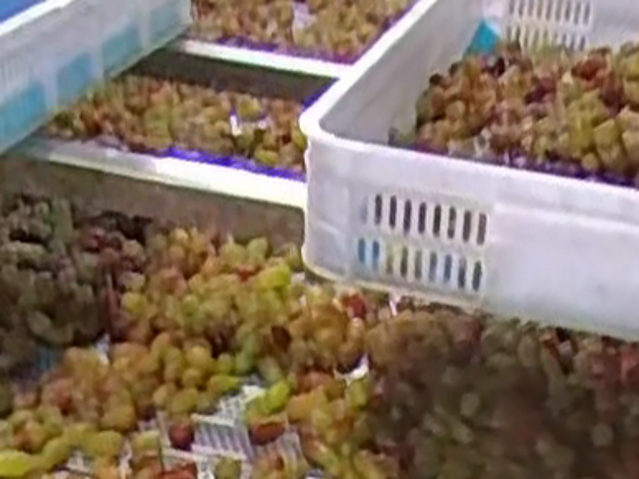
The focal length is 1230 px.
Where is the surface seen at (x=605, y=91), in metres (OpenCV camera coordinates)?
(0.215, -0.112, 0.913)

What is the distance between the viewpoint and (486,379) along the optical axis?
1.008 metres

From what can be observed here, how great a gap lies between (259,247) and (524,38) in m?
0.308

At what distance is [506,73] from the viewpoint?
3.366 feet

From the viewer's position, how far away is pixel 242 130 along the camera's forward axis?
1383 millimetres

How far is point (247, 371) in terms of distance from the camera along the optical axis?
1.025 metres

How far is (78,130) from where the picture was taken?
1391 mm

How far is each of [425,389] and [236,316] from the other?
185 mm

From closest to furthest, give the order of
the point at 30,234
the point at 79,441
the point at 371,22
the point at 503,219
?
the point at 503,219, the point at 79,441, the point at 30,234, the point at 371,22

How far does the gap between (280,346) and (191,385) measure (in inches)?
3.30

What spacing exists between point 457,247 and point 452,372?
0.245m

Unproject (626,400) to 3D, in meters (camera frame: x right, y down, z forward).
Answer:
(0.250, 0.132, 0.986)

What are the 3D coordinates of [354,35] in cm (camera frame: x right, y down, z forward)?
(4.6, -26.2, 158.2)

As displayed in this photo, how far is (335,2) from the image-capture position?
66.02 inches

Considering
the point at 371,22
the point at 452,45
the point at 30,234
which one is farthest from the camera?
the point at 371,22

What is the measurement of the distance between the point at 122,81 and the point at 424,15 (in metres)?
0.376

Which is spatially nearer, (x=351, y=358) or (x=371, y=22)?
(x=351, y=358)

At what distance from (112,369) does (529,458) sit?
0.347m

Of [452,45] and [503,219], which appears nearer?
[503,219]

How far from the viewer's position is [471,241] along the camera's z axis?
0.786 meters

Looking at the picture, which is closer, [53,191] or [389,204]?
[389,204]

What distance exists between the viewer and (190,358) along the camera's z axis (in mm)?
1010

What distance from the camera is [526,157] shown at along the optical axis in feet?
2.883
